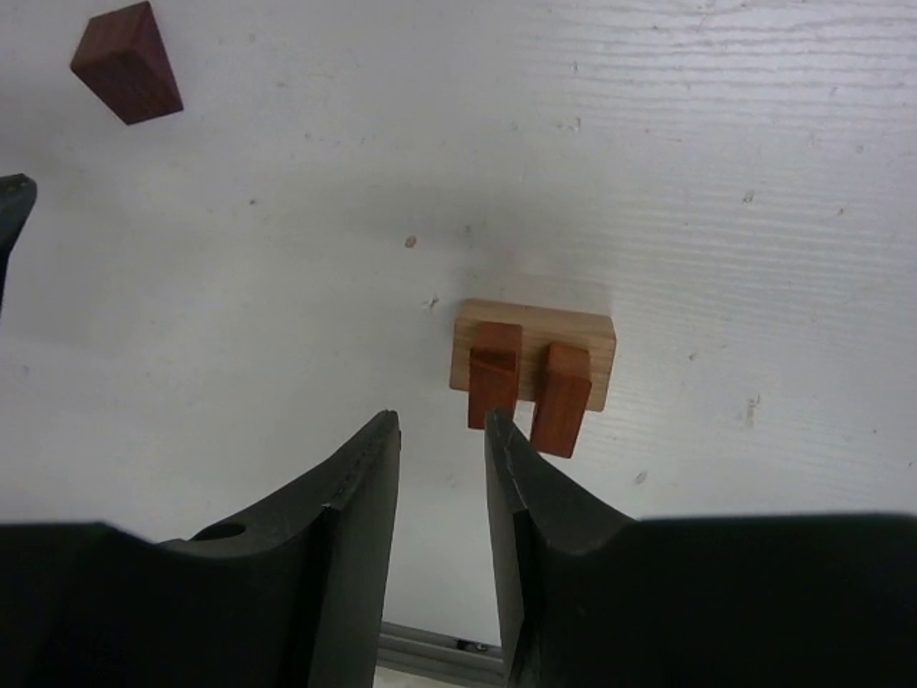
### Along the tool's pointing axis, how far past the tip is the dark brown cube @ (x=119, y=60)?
13.8 cm

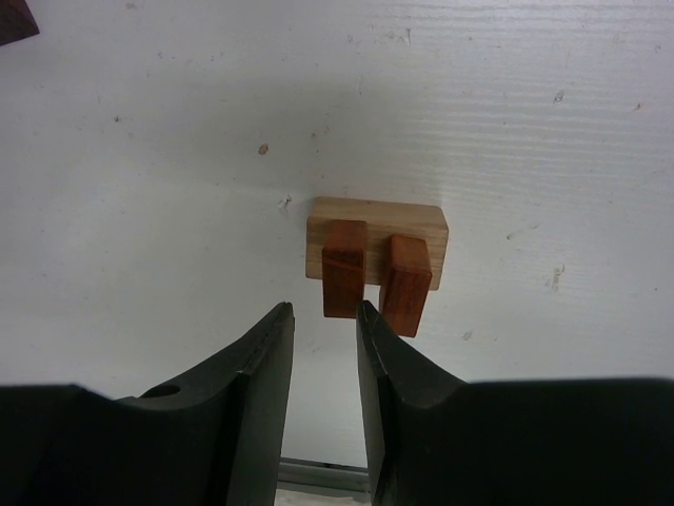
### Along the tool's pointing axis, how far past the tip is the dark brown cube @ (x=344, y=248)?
1.5 cm

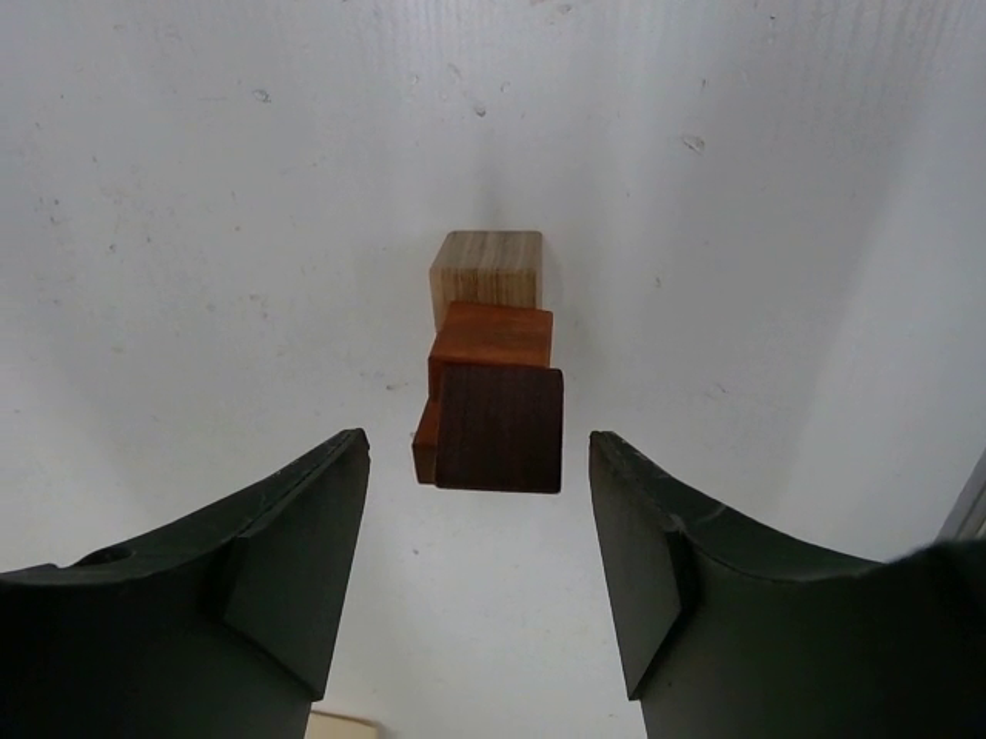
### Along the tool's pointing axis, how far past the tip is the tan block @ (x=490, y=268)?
4.5 cm

